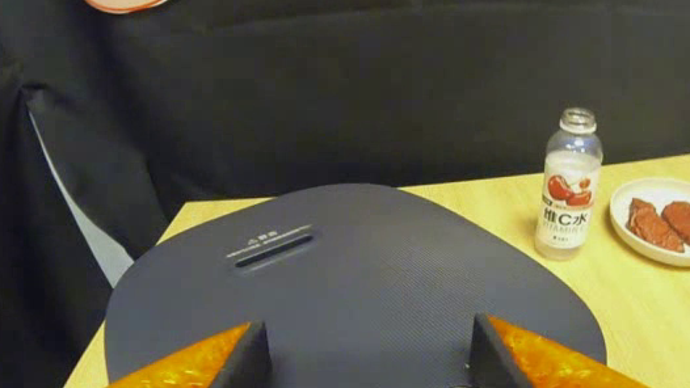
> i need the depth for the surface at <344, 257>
Roughly 21.0 centimeters.
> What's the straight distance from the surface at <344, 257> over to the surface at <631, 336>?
Roughly 30.4 centimeters.
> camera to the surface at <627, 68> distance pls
Roughly 53.7 centimeters.
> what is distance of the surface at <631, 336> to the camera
Roughly 30.3 centimeters.
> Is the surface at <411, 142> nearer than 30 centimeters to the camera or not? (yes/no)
No.
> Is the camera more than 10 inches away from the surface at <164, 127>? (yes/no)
Yes.
